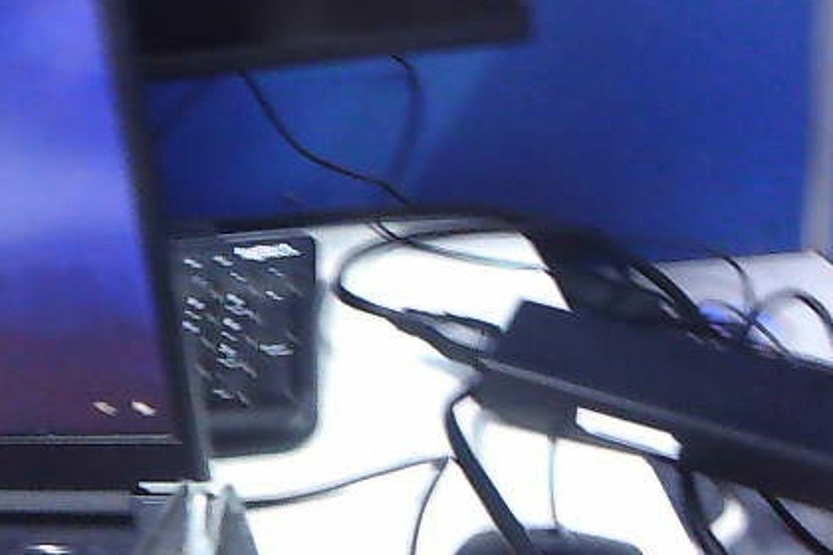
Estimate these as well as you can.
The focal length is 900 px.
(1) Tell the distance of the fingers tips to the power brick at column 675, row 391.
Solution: 0.293 meters
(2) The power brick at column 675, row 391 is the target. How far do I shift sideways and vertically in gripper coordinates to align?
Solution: right by 0.150 meters, then down by 0.174 meters
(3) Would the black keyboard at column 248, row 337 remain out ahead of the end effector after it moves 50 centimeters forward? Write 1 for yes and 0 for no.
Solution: 0
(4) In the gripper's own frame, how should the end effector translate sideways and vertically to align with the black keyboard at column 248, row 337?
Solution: left by 0.014 meters, then down by 0.206 meters
